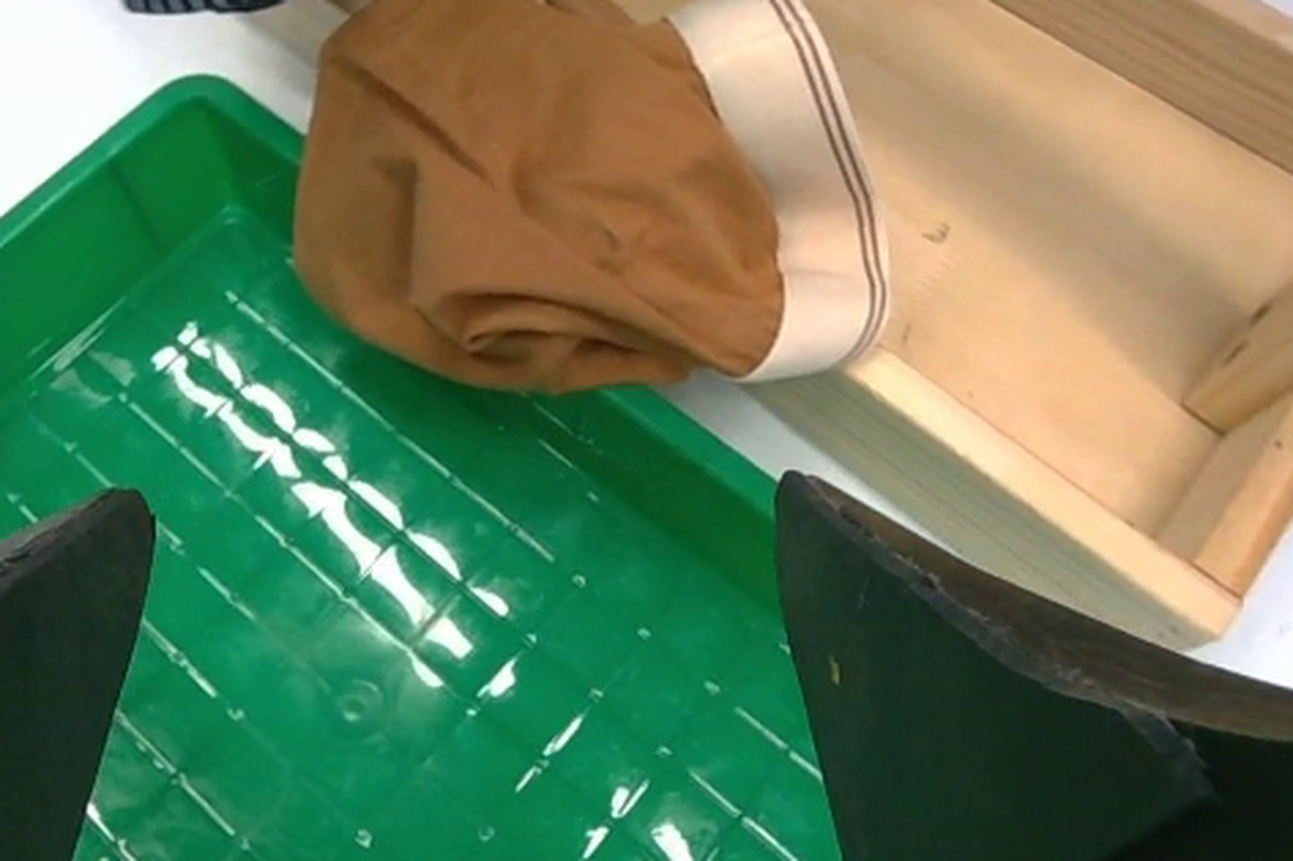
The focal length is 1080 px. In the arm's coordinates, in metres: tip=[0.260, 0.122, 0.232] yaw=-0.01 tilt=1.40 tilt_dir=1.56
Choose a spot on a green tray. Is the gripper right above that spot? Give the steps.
Green tray: at (457, 747)
Where the gripper would land: (474, 769)
Error right in the picture ≈ -0.006 m
Error up in the picture ≈ 0.007 m
Picture right, in the arm's axes = (cos(yaw), sin(yaw)) = (cos(-0.01), sin(-0.01)) = (1.000, -0.010)
Picture up, in the arm's axes = (-sin(yaw), cos(yaw)) = (0.010, 1.000)
Move = error right · picture right + error up · picture up = -0.006 · (1.000, -0.010) + 0.007 · (0.010, 1.000) = (-0.006, 0.007) m
Target = tip + move = (0.260, 0.122) + (-0.006, 0.007) = (0.254, 0.129) m
Distance to move = √((-0.006)² + 0.007²) = 0.009 m
Lined up (within 0.02 m)? 0.009 < 0.02, so yes
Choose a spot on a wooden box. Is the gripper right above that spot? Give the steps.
Wooden box: at (1122, 151)
Where the gripper would land: (474, 769)
Error right in the picture ≈ 0.260 m
Error up in the picture ≈ 0.230 m
Picture right, in the arm's axes = (cos(yaw), sin(yaw)) = (cos(-0.01), sin(-0.01)) = (1.000, -0.010)
Picture up, in the arm's axes = (-sin(yaw), cos(yaw)) = (0.010, 1.000)
Move = error right · picture right + error up · picture up = 0.260 · (1.000, -0.010) + 0.230 · (0.010, 1.000) = (0.262, 0.227) m
Target = tip + move = (0.260, 0.122) + (0.262, 0.227) = (0.522, 0.349) m
Distance to move = √(0.262² + 0.227²) = 0.347 m
Lined up (within 0.02 m)? 0.347 ≥ 0.02, so no
